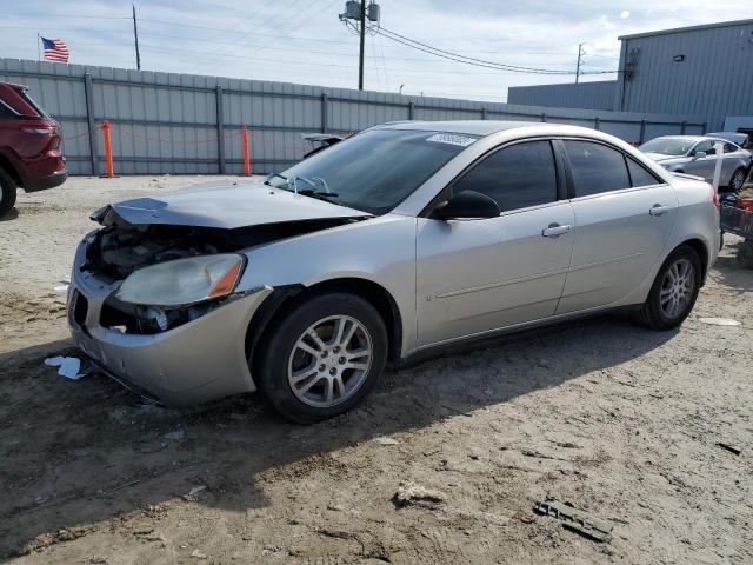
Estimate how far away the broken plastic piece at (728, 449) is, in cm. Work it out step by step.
Opposite edges: (716, 442), (740, 455)
True size ≈ 14.4 cm
Size in the image = √((740 − 716)² + (455 − 442)²) = 27 px
Focal length ≈ 610 px
Depth = focal length × true size ÷ size in the image = 610 × 14.4 ÷ 27 = 325.3 cm
